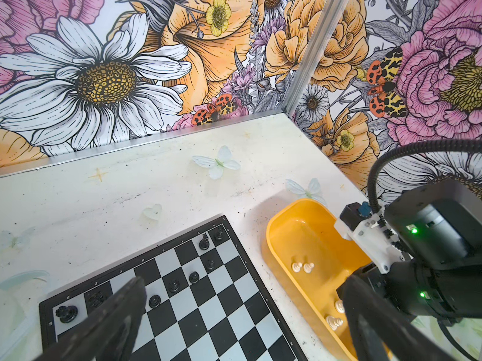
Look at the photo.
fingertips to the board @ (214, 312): 10.3 in
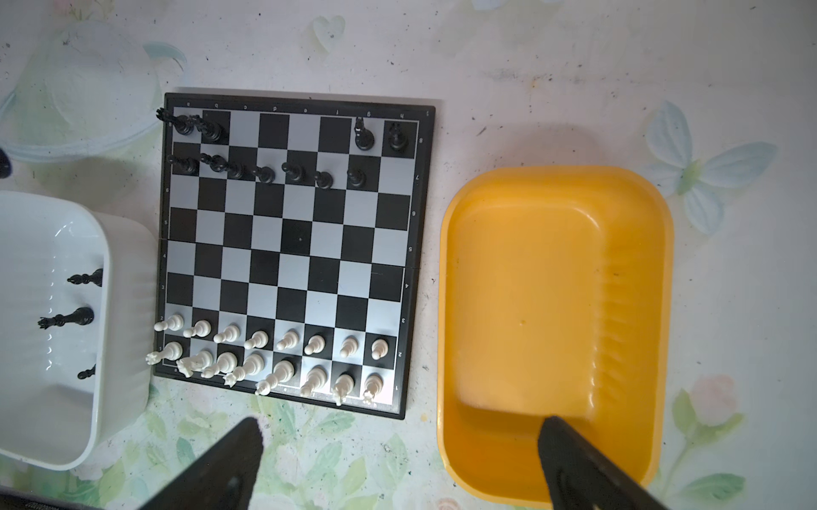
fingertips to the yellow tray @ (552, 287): 9.1 in
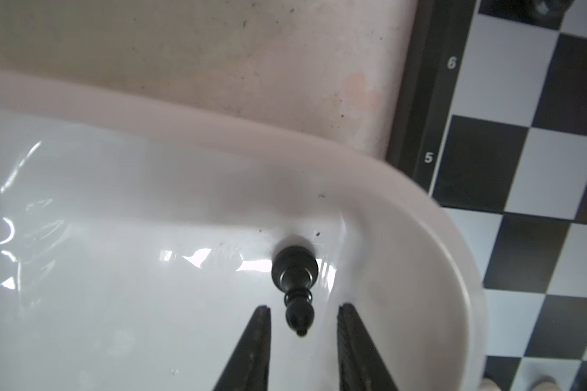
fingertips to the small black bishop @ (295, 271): 1.0 in
